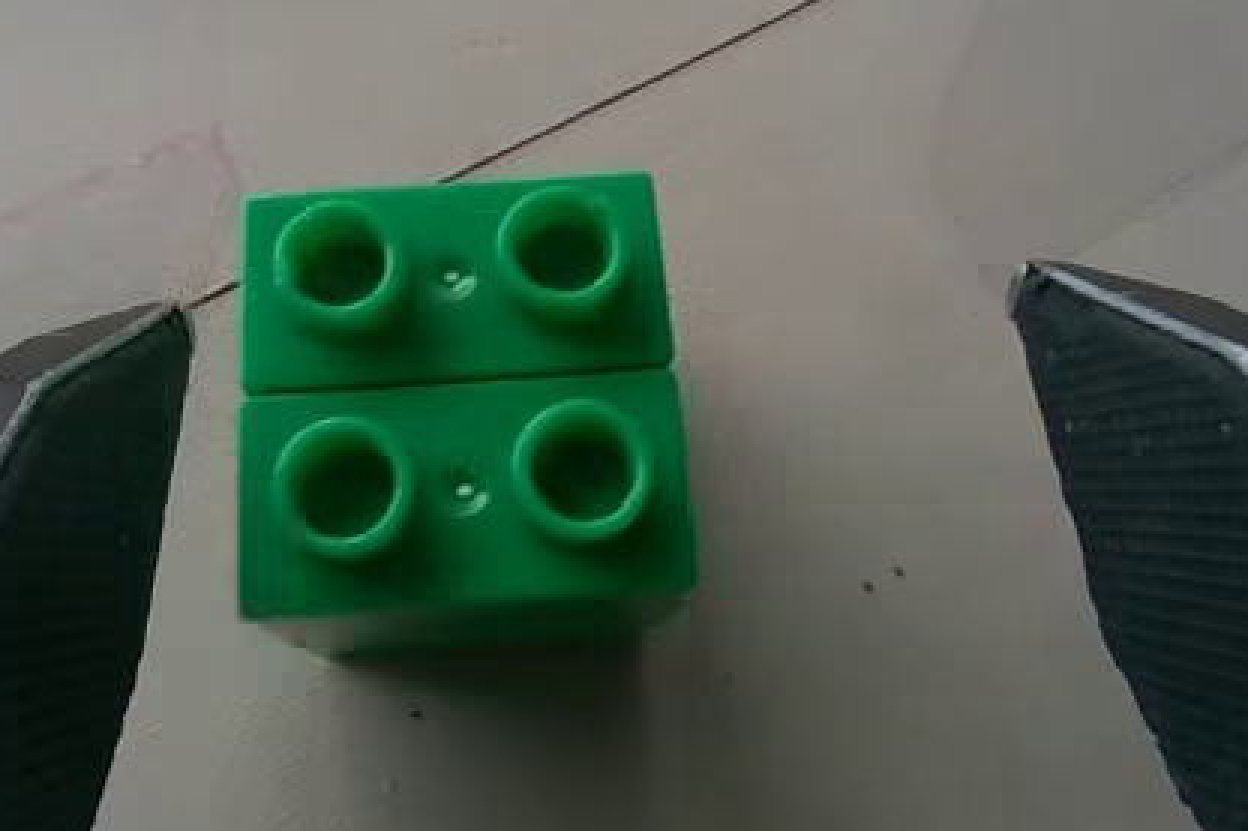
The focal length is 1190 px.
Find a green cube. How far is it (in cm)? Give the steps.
Pixel: (460, 430)
Opposite edges: (242, 428), (676, 402)
Size in the image = √((676 - 242)² + (428 - 402)²) = 435 px
Actual size ≈ 3.2 cm
Depth = focal length · actual size / size in the image = 1190 · 3.2 / 435 = 8.8 cm
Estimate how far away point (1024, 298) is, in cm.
10.0
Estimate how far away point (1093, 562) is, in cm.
8.9
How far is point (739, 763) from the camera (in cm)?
10.3
